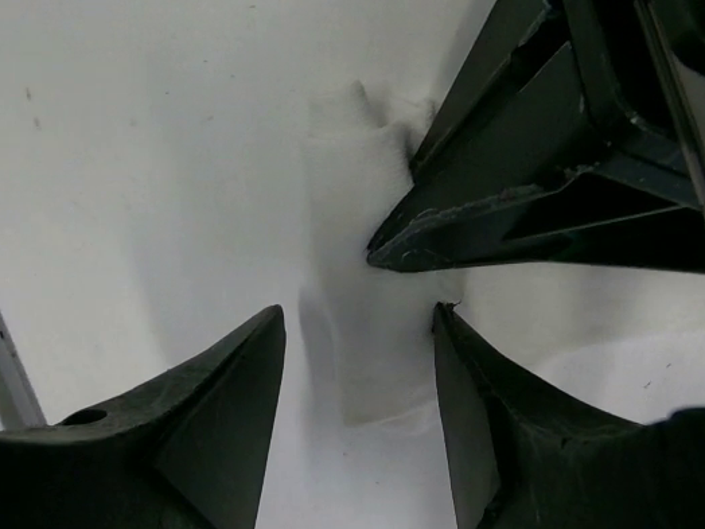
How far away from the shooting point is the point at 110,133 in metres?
0.15

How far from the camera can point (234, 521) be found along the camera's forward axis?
0.330 ft

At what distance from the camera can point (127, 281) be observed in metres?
0.17

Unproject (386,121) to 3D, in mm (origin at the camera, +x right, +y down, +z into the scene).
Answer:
(9, -38, 142)

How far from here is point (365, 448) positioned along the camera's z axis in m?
0.20

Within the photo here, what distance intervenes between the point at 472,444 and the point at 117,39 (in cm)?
12.9

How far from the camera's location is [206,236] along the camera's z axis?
16.1cm

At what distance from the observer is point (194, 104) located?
0.469ft

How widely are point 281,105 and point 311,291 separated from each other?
58mm

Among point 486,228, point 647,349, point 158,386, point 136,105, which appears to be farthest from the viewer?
point 647,349

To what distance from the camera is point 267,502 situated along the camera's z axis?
0.709 feet

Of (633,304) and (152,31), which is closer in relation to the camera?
(152,31)

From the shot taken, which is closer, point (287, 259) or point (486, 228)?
point (486, 228)

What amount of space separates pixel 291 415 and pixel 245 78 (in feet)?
0.38

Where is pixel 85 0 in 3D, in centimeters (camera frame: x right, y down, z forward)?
(-6.7, -6.6, 13.3)

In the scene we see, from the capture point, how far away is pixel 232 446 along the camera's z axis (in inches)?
3.90

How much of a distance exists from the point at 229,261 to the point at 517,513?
0.12m

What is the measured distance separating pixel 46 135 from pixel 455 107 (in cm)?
11.4

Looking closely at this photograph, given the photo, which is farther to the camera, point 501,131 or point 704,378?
point 704,378

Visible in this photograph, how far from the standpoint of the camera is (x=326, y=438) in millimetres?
197

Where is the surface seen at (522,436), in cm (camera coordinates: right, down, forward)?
(2.1, 2.1, 6.3)

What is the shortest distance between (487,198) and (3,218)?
148mm

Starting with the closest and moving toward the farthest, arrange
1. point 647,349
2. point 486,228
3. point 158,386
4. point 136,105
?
point 158,386 → point 486,228 → point 136,105 → point 647,349
